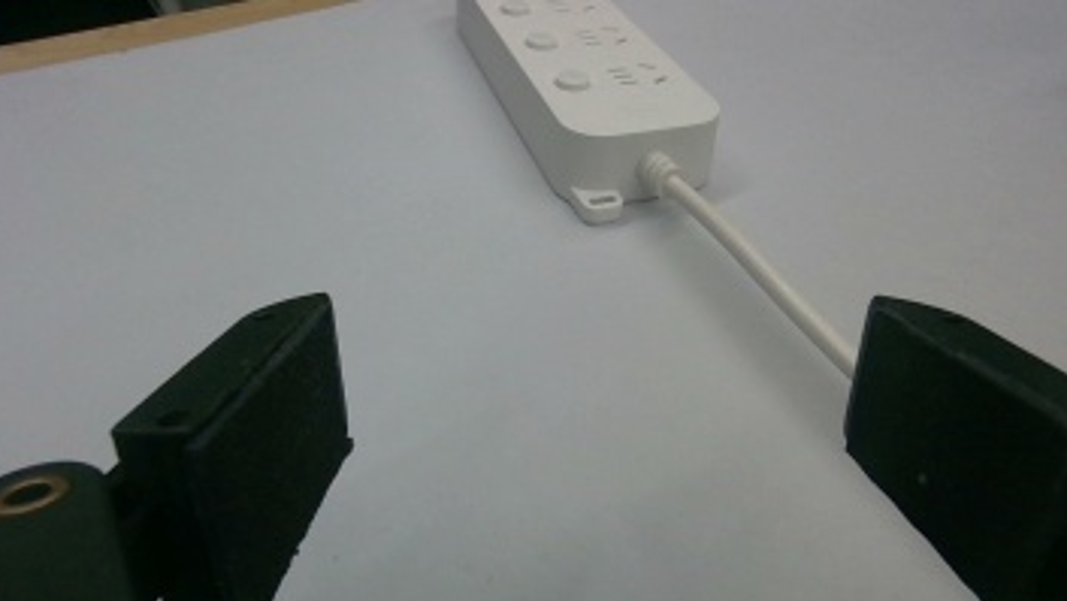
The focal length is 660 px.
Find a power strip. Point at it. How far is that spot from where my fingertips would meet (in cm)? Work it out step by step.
Where the fingertips would meet: at (608, 374), depth ≈ 11.2 cm
Power strip: at (596, 95), depth ≈ 26.3 cm
Ahead = object depth − fingertip depth = 26.3 − 11.2 = 15.1 cm
Right of the fingertips ≈ 0.9 cm
Down from the fingertips ≈ -11.0 cm
Distance = √(ahead² + right² + down²) = √(15.1² + 0.9² + (-11.0)²) = 18.7 cm
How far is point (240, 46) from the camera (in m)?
0.365
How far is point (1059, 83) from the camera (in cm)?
36.4
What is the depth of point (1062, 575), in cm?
7.3
